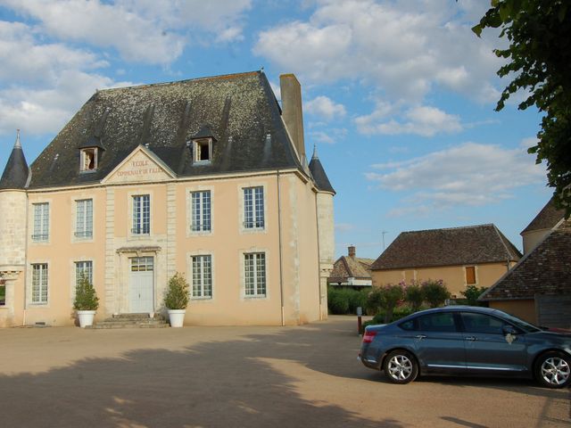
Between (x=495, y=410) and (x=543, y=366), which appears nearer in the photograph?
(x=495, y=410)

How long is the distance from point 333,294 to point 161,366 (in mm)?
25915

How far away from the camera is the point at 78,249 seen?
28078mm

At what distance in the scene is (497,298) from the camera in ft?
54.5

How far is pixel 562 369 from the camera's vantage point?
9.66m

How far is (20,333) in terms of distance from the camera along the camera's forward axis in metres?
24.6

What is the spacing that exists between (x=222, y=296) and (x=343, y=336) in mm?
7647

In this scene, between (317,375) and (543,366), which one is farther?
(317,375)

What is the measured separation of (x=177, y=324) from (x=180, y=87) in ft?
39.8

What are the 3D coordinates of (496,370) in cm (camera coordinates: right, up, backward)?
(340, -252, -1000)

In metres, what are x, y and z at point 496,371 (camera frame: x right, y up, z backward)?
(3.40, -2.54, -10.00)

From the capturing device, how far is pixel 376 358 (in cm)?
1073

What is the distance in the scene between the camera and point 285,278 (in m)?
25.6

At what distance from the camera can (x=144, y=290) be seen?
27.2m

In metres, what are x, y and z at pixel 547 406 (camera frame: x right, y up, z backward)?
(3.57, -2.62, -8.45)

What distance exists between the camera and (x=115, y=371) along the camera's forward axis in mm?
12688

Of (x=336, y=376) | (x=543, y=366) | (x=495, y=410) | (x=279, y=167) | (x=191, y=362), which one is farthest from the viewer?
(x=279, y=167)

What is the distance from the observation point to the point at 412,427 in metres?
7.38

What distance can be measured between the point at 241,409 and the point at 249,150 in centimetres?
1943

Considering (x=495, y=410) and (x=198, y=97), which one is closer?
(x=495, y=410)

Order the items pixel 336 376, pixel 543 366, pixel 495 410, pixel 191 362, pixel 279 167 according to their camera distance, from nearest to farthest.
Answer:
pixel 495 410 < pixel 543 366 < pixel 336 376 < pixel 191 362 < pixel 279 167

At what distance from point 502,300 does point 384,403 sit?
888cm

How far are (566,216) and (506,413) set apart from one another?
9.30 ft
